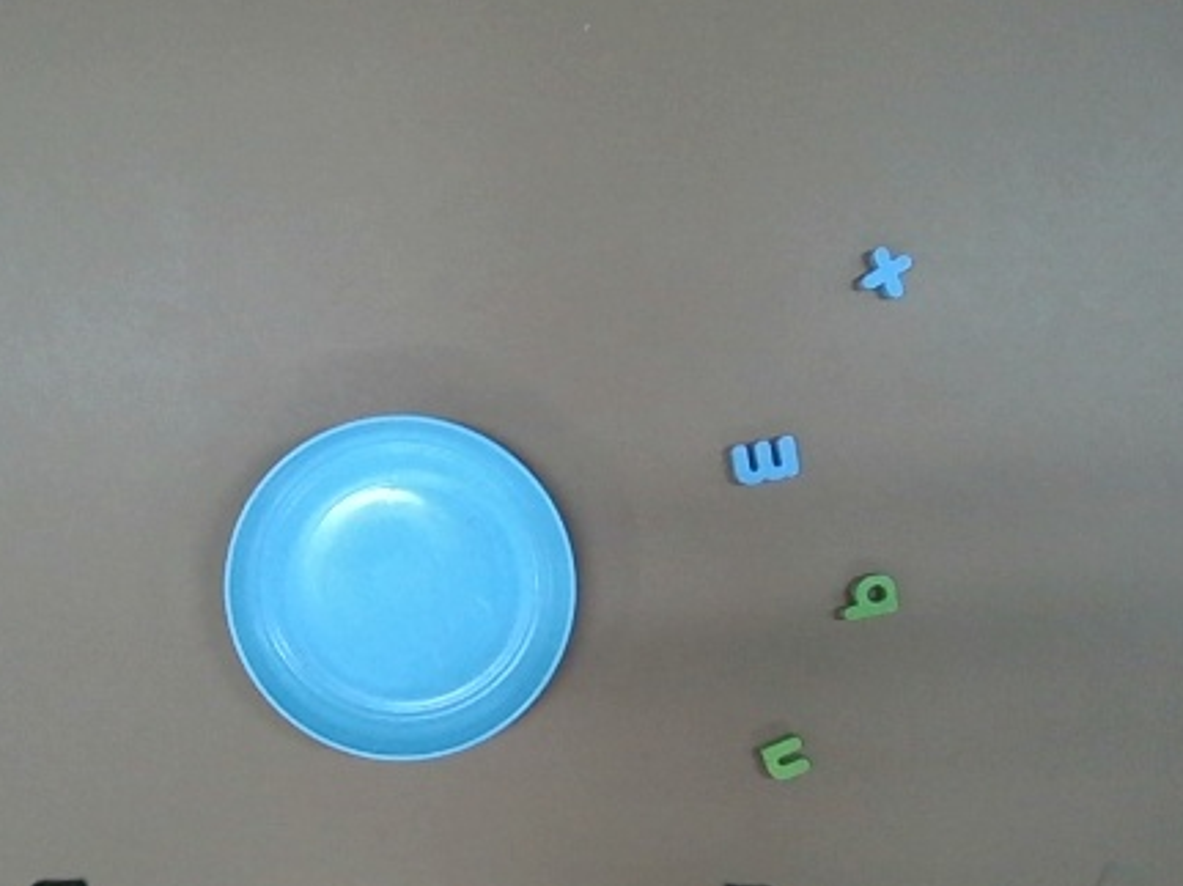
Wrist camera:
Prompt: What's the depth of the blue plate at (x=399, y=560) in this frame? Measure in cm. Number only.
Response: 62

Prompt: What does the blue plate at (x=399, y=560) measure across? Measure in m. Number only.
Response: 0.20

